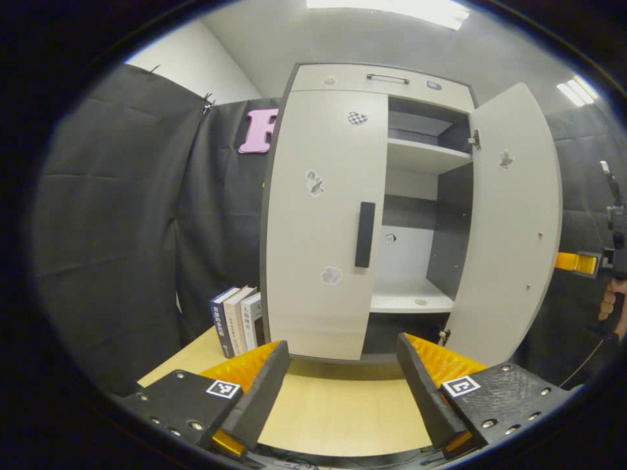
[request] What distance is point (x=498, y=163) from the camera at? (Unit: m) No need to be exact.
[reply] 0.28m
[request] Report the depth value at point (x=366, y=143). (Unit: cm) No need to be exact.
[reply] 43cm
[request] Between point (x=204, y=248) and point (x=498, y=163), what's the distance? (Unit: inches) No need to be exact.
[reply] 49in
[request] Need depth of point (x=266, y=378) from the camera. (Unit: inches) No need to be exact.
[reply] 4in
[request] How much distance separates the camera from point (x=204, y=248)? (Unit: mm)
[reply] 1015mm
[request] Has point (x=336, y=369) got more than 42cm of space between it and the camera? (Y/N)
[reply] Y
